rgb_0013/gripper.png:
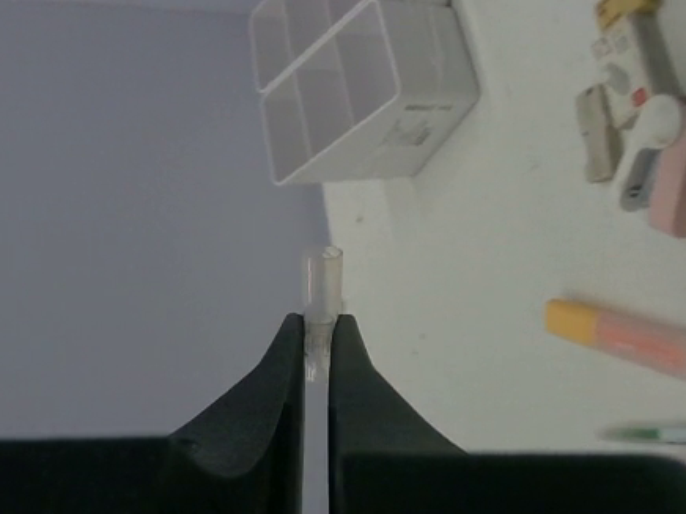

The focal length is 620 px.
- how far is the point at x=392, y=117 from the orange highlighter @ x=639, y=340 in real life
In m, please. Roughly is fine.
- 0.25 metres.
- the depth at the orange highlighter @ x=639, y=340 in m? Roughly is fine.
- 0.32 metres.
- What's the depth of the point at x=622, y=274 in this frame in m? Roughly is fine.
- 0.35 metres.
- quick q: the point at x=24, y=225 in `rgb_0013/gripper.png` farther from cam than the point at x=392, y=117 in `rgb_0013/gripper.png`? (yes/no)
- Yes.
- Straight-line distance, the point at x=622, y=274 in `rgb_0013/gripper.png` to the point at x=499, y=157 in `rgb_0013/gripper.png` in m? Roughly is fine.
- 0.14 metres.
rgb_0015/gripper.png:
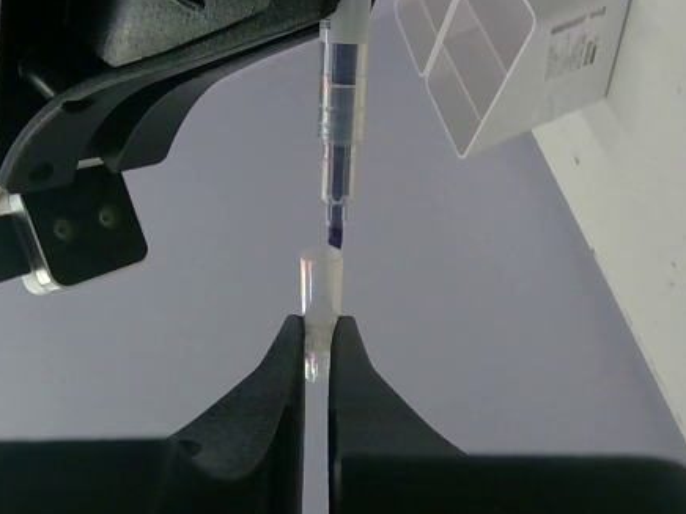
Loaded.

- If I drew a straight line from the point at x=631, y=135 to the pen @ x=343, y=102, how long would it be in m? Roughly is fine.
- 0.45 metres.
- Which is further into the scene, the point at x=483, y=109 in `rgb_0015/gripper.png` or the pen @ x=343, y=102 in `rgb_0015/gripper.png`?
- The point at x=483, y=109 in `rgb_0015/gripper.png`.
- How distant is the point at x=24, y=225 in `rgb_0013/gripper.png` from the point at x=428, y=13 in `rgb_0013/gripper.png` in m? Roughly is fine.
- 0.55 metres.
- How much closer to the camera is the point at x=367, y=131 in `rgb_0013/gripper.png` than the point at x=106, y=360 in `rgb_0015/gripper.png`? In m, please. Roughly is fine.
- 0.38 metres.
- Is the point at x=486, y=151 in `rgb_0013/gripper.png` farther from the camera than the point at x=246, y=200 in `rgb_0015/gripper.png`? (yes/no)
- No.
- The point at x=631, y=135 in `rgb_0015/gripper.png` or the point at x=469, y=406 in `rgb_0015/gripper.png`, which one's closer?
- The point at x=631, y=135 in `rgb_0015/gripper.png`.
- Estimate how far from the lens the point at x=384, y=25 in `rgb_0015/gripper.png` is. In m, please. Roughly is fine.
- 0.97 metres.
